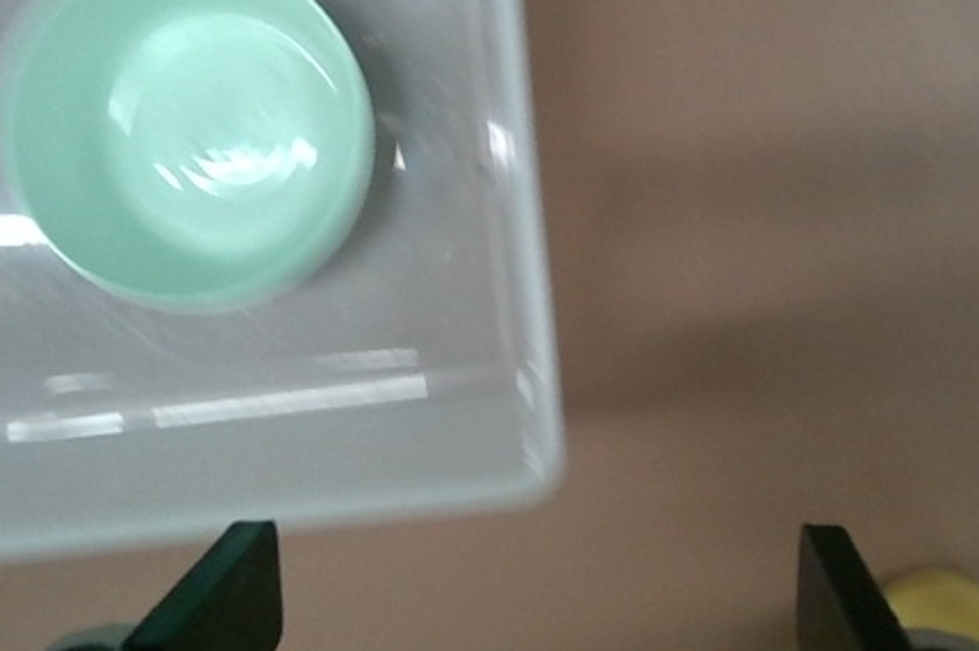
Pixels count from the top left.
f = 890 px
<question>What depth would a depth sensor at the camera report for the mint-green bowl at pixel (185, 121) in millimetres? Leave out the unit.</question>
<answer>333</answer>
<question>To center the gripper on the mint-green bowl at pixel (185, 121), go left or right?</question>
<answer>left</answer>
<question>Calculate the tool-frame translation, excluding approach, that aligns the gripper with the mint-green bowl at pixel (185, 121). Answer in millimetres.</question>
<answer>145 to the left; 93 up</answer>
